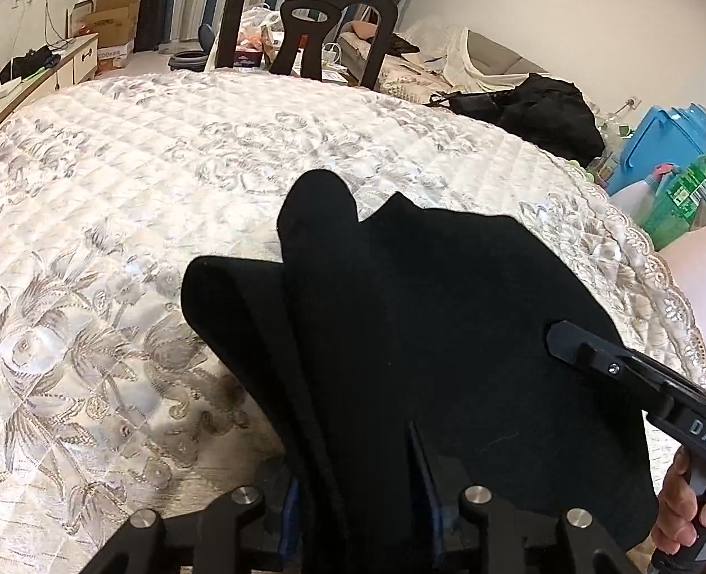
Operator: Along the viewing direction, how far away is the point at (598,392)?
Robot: The point at (598,392) appears at a camera distance of 171 mm.
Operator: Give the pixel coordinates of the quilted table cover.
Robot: (109,232)
